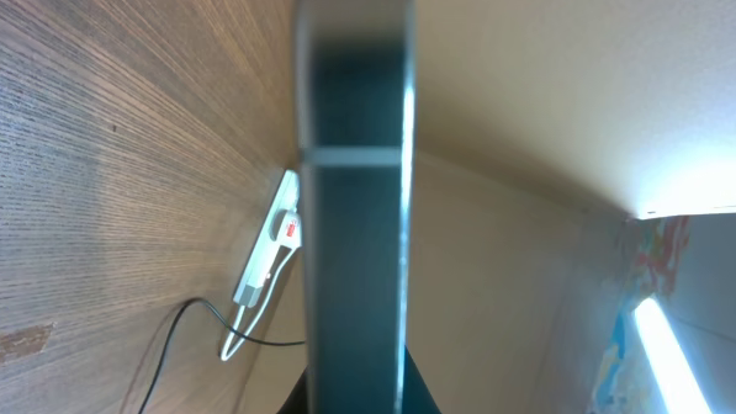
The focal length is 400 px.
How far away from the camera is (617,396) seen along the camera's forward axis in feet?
7.98

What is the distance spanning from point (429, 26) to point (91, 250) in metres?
0.42

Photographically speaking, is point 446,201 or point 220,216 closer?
point 220,216

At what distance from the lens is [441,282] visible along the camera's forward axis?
0.94 metres

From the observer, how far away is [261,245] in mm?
546

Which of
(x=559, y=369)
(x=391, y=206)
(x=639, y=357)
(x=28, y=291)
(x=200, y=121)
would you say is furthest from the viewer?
(x=639, y=357)

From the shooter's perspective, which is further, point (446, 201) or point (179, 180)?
point (446, 201)

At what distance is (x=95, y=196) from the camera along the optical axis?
20.8 centimetres

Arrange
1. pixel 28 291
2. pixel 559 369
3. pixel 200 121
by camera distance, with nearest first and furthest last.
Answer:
pixel 28 291 < pixel 200 121 < pixel 559 369

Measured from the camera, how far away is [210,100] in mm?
288

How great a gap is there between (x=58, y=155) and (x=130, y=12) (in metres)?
0.07

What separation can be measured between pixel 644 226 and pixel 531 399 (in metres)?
0.50

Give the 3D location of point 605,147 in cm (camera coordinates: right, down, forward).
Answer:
(38.0, -9.5, 63.9)

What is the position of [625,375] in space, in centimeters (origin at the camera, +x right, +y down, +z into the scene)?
(159.6, 104.3, 244.8)

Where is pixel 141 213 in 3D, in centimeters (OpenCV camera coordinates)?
(-14.6, 0.4, 25.5)

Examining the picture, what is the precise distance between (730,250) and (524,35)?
2887 millimetres

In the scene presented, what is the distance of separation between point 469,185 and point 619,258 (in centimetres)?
40.9

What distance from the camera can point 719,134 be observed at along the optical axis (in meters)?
0.50

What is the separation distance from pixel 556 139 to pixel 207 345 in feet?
2.04

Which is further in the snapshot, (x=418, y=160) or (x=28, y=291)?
(x=418, y=160)

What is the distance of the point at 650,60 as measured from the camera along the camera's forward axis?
1.324ft

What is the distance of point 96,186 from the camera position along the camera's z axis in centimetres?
20.7

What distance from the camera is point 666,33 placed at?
1.184 ft
